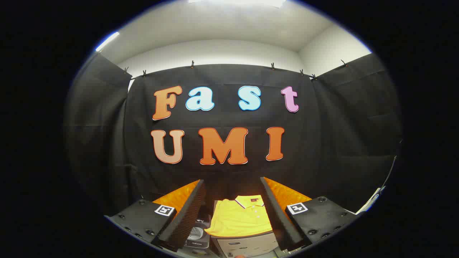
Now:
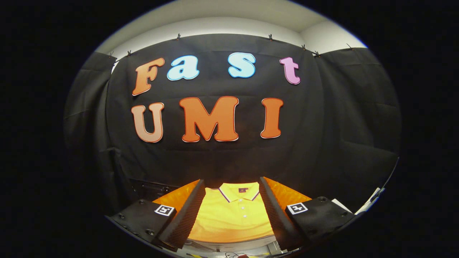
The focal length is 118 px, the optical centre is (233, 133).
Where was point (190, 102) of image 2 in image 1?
[208, 132]
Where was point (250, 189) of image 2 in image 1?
[259, 199]
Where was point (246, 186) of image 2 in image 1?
[256, 197]
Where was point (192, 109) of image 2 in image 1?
[209, 137]
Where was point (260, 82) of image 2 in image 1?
[265, 113]
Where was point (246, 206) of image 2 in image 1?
[258, 210]
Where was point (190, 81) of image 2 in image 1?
[207, 113]
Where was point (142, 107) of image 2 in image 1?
[163, 132]
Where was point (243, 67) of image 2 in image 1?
[251, 100]
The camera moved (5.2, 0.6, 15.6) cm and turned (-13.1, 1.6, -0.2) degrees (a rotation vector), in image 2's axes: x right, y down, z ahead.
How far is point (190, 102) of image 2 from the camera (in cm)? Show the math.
Match in image 1: (208, 132)
Lens distortion: too large to triangulate
Estimated depth ≈ 66.9 cm
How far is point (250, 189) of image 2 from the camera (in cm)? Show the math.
Match in image 1: (259, 199)
Lens distortion: too large to triangulate
Estimated depth ≈ 39.9 cm
